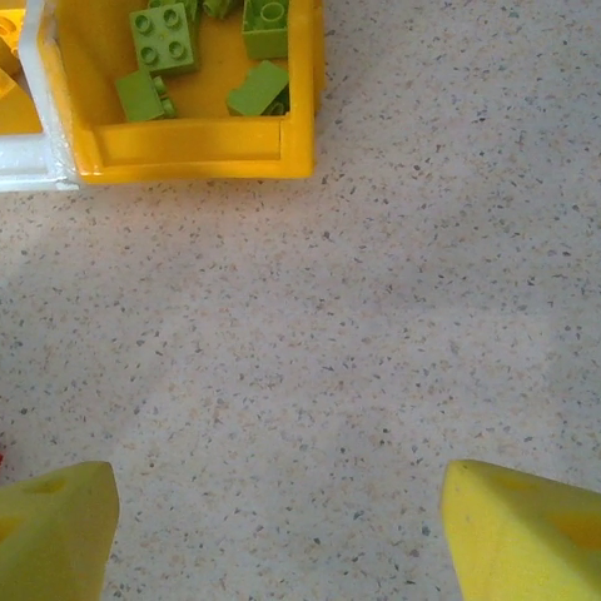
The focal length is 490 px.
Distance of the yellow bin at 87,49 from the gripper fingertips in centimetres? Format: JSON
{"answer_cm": 23.3}
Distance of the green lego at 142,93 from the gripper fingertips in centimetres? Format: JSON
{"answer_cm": 22.4}
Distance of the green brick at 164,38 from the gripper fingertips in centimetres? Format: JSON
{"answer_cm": 26.0}
